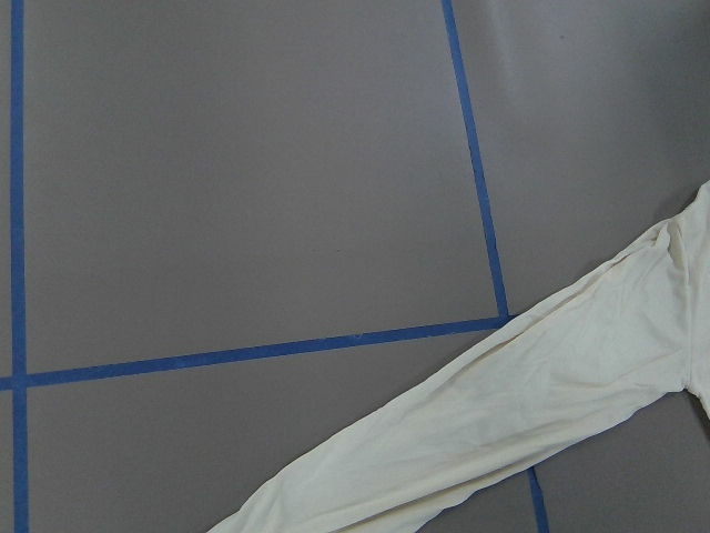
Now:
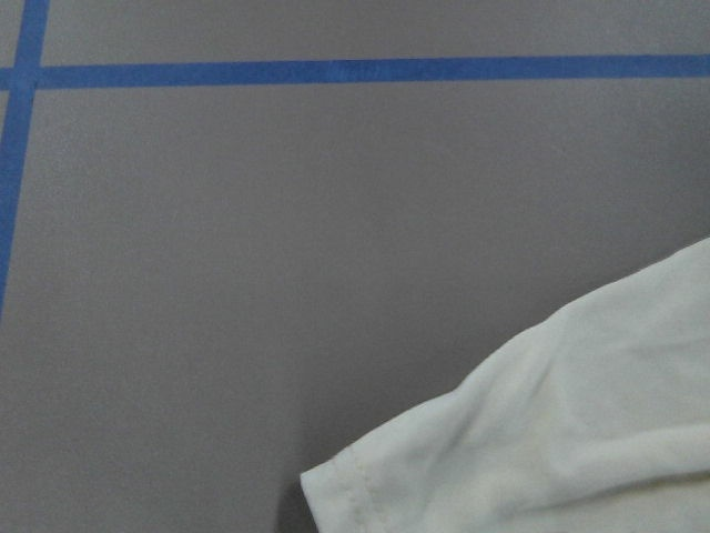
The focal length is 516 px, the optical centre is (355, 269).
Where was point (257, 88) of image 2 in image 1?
[141, 375]
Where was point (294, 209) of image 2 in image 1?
[164, 436]
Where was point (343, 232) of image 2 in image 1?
[188, 444]
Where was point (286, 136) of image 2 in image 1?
[158, 399]
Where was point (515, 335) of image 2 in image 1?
[265, 482]
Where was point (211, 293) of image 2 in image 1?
[128, 481]
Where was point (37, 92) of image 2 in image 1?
[27, 389]
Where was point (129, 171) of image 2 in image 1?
[81, 426]
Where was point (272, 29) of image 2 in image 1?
[146, 342]
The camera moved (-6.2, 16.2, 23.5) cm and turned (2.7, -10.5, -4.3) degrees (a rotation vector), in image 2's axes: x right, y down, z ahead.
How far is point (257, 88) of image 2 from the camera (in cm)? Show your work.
In image 1: (141, 375)
Lens distortion: small
Corrected for the turn = (141, 375) rotated by (-2.7, 10.5, 4.3) degrees = (236, 382)
Disparity in y = 382 - 88 = 294 px
Pixels from centre = 382 - 269 = 113 px
Depth = (focal length * move down - pixels from centre * move ahead) / disparity = (516 * 16.2 - 113 * 23.5) / 294 = (8359.2 - 2655.5) / 294 = 5703.7 / 294 = 19.4 cm
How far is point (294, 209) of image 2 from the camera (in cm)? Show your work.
In image 1: (164, 436)
Lens distortion: small
Corrected for the turn = (164, 436) rotated by (-2.7, 10.5, 4.3) degrees = (251, 443)
Disparity in y = 443 - 209 = 234 px
Pixels from centre = 443 - 269 = 174 px
Depth = (focal length * move down - pixels from centre * move ahead) / disparity = (516 * 16.2 - 174 * 23.5) / 234 = (8359.2 - 4089) / 234 = 4270.2 / 234 = 18.2 cm
